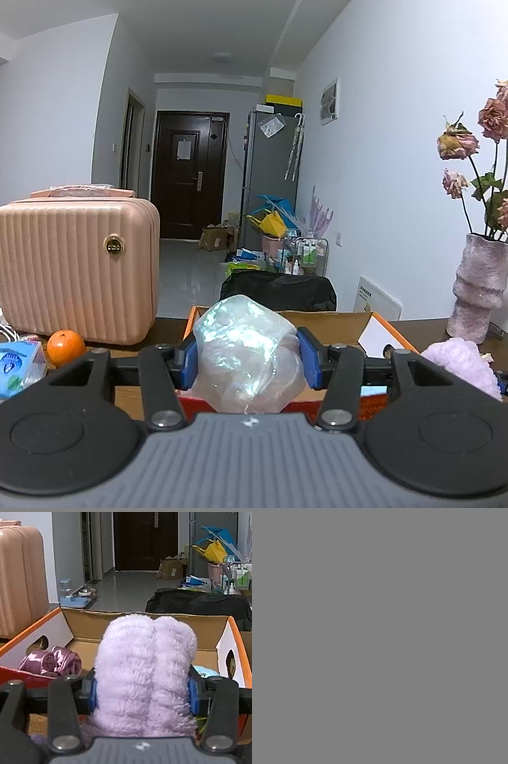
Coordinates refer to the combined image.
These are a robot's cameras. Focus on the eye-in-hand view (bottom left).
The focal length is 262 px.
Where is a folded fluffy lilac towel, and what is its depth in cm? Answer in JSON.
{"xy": [143, 677], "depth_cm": 10.1}
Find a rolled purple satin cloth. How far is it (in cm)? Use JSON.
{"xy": [52, 661], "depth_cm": 32.0}
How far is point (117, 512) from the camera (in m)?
4.575
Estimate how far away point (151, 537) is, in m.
4.655
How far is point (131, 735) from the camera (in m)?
0.090
